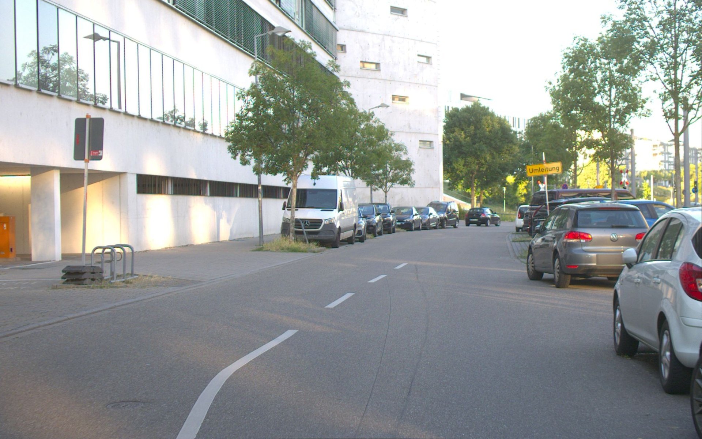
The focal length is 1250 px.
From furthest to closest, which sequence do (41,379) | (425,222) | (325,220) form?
(425,222) → (325,220) → (41,379)

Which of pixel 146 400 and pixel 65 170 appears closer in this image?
pixel 146 400

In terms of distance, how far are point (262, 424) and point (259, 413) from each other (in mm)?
346

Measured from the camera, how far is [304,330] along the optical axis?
15260 mm

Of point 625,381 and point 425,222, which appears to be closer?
point 625,381

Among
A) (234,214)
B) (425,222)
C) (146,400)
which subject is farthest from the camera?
(425,222)

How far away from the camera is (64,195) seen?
31044 mm

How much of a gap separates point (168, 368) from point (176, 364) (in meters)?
0.27

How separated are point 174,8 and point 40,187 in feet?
24.6

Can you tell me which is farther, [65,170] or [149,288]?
[65,170]

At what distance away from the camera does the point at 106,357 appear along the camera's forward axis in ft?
41.2

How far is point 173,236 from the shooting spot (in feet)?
131

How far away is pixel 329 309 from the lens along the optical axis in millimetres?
18145

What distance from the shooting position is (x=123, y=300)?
777 inches

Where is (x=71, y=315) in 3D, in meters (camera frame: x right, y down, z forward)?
(-3.74, 1.34, 16.92)

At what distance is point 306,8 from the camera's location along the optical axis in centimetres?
6526

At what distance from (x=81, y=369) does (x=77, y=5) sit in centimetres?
2075

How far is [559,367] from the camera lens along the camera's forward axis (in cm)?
1176

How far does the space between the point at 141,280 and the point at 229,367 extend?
43.1 ft

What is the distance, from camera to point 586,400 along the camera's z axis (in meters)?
9.87

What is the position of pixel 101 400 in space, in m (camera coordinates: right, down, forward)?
(-1.94, 1.44, 9.81)

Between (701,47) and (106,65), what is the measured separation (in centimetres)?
1784

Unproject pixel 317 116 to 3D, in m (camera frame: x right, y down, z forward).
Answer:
(-1.00, -3.18, 40.61)
